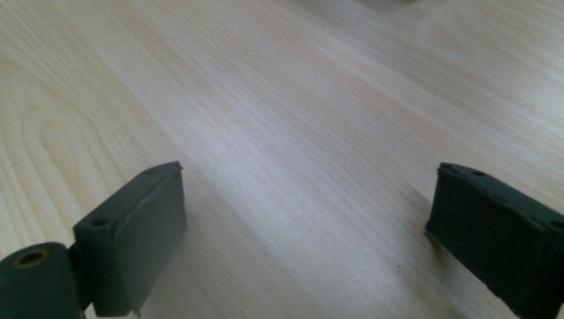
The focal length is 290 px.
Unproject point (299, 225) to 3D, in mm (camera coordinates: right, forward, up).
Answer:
(7, 118, -27)

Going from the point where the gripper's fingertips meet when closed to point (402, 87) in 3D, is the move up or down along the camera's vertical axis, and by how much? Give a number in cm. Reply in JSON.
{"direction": "up", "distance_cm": 4.5}

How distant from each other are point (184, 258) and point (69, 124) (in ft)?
0.31

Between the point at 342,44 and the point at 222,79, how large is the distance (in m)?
0.07

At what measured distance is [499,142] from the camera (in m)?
0.14

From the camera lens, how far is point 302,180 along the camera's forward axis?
5.02 inches

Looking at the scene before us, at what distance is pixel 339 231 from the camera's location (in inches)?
4.57

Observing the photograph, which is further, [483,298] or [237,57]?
[237,57]

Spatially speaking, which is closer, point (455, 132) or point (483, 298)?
point (483, 298)

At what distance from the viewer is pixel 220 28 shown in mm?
178

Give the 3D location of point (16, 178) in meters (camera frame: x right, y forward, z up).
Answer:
(-0.119, 0.129, -0.009)

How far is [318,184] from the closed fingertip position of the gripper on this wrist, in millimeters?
16

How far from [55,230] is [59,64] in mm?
102

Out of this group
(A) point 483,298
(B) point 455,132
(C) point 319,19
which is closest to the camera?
(A) point 483,298

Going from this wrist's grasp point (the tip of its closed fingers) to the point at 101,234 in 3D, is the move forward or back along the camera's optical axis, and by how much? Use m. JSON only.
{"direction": "back", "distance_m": 0.056}

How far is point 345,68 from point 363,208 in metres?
0.08

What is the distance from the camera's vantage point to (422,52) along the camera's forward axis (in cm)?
16.7

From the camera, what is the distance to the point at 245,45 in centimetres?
17.0

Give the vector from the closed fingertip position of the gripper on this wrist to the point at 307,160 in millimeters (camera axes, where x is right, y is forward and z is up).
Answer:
(3, 20, 6)

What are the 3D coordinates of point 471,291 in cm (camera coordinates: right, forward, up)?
(6.9, 10.5, -4.8)

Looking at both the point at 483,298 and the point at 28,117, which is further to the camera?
the point at 28,117

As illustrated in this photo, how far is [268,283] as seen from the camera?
10.7 cm

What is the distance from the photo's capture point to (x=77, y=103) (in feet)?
0.49

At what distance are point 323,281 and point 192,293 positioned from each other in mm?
49

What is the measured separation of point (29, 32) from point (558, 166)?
0.971ft

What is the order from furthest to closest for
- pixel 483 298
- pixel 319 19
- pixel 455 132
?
pixel 319 19, pixel 455 132, pixel 483 298

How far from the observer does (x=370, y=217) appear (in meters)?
0.12
